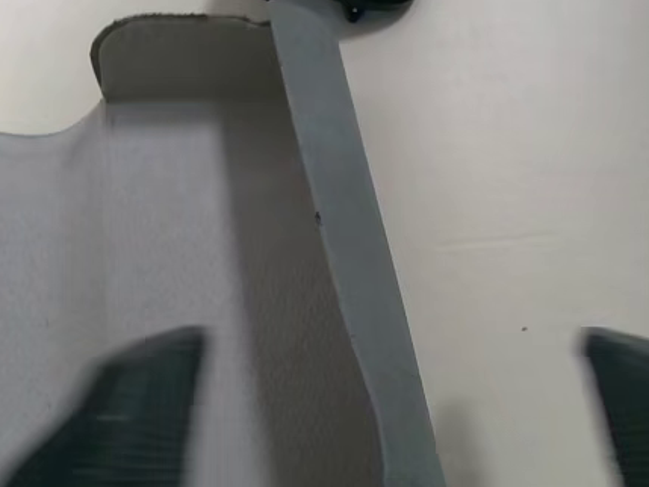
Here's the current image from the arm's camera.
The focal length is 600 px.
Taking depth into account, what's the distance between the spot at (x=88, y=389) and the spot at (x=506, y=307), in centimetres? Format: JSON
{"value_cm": 9.3}
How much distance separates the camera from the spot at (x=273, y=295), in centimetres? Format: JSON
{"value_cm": 13.3}
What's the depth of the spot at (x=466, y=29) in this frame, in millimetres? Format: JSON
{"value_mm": 172}
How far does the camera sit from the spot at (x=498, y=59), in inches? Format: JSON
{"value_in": 6.6}
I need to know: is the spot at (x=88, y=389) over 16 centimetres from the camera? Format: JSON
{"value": false}
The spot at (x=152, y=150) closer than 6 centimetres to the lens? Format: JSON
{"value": false}
